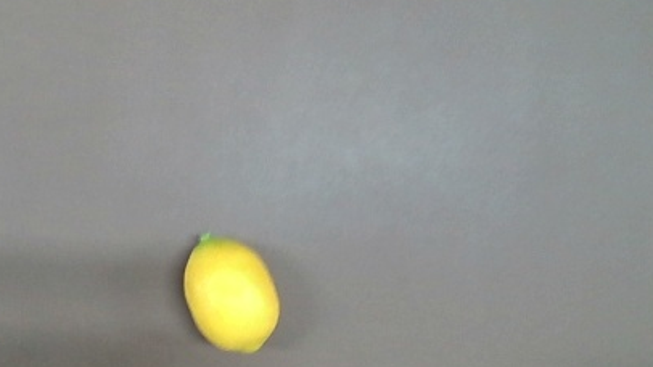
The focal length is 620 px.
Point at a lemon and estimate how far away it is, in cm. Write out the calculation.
Location: (227, 280)
Endpoints: (222, 348), (241, 243)
Size in the image = sqrt((241 - 222)^2 + (348 - 243)^2) = 107 px
Actual size ≈ 7.6 cm
Distance from the camera = focal length * actual size / size in the image = 620 * 7.6 / 107 = 44.0 cm
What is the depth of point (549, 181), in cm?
47.6
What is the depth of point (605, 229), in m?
0.478
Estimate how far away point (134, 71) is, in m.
0.471
